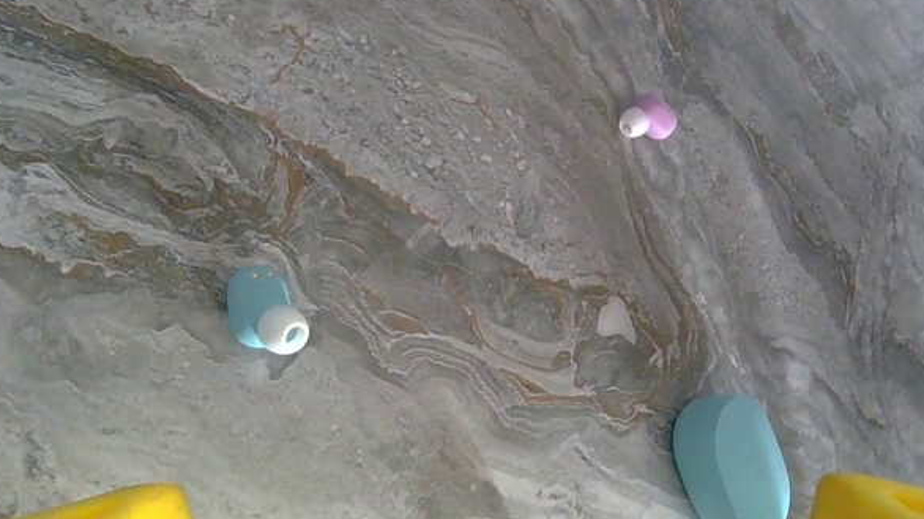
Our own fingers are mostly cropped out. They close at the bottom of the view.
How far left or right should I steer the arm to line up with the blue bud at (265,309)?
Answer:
Left 5.8 cm
